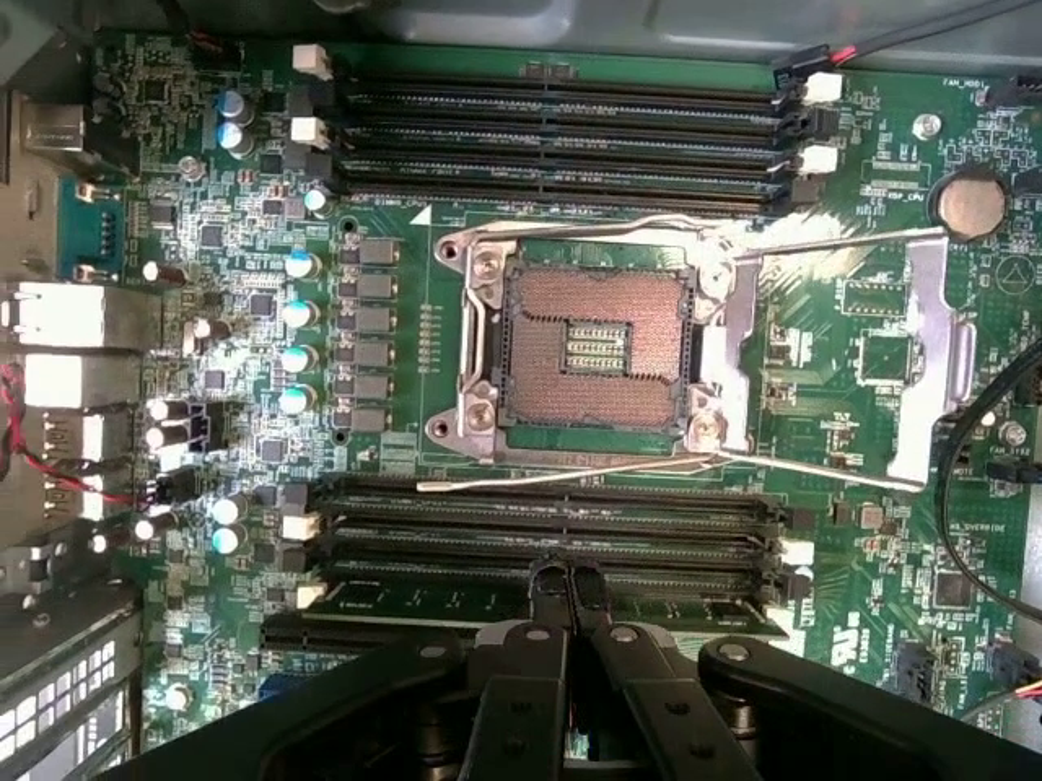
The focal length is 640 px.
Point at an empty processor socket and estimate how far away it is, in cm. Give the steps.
Location: (595, 342)
Endpoints: (508, 343), (687, 353)
Size in pixels = √((687 − 508)² + (353 − 343)²) = 179 px
Actual size ≈ 5.6 cm
Depth = focal length × actual size / size in pixels = 640 × 5.6 / 179 = 20.0 cm
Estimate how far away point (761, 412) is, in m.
0.20
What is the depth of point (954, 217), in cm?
19.3
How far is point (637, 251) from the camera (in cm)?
19.9
